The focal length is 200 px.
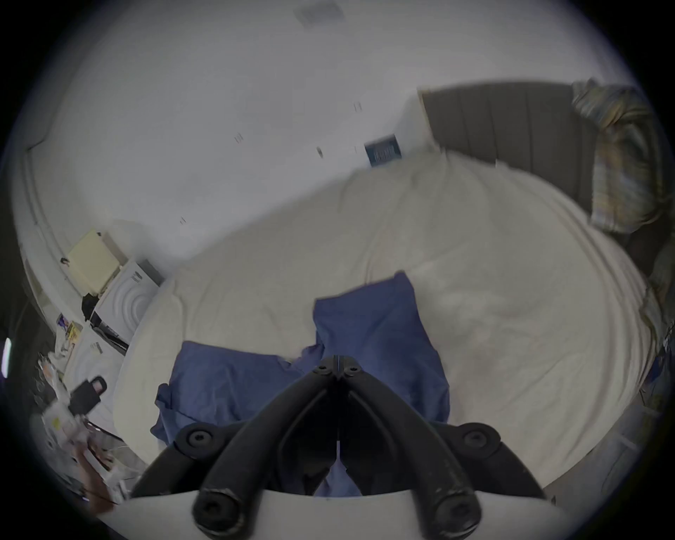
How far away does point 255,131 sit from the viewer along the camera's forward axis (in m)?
0.80

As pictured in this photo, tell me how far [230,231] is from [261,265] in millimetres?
755

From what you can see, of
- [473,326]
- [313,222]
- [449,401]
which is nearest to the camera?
[449,401]

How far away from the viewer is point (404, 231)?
0.40 metres

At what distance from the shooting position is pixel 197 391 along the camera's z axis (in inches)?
12.53

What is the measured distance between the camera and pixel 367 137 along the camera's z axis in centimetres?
87.1

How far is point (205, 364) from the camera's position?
0.37 metres

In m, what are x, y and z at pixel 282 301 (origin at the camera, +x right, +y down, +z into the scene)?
(-0.116, 0.067, 0.411)

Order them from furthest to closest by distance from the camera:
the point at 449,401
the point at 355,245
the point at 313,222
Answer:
the point at 313,222
the point at 355,245
the point at 449,401

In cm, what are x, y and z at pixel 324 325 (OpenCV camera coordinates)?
(-2.1, 8.9, 31.5)

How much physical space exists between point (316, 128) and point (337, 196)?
43.5cm

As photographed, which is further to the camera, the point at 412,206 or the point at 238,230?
the point at 238,230

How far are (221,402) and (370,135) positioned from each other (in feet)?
3.84

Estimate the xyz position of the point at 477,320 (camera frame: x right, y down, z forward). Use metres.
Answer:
(0.185, 0.067, 0.217)

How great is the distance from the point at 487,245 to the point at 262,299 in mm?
480

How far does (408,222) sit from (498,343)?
311mm

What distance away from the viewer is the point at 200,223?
1.07 metres

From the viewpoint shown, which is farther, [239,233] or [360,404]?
[239,233]

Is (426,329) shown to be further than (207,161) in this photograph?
No

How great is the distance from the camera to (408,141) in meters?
0.88

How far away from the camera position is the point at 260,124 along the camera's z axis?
2.562ft

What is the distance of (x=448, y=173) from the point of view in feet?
1.67

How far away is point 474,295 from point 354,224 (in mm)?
352
